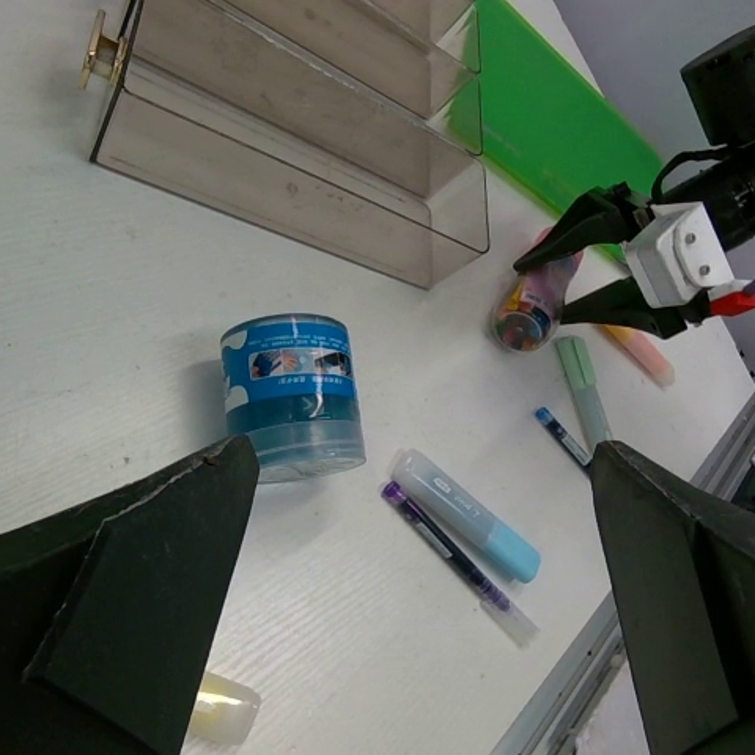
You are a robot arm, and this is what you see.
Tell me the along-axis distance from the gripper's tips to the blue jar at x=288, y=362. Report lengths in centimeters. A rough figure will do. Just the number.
10
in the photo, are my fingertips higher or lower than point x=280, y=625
higher
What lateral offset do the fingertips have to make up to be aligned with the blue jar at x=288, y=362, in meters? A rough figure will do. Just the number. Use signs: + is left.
0.07
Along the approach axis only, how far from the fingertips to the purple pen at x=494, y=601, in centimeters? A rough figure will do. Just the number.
6
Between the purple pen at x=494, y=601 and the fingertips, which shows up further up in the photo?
the fingertips
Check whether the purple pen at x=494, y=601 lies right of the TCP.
yep
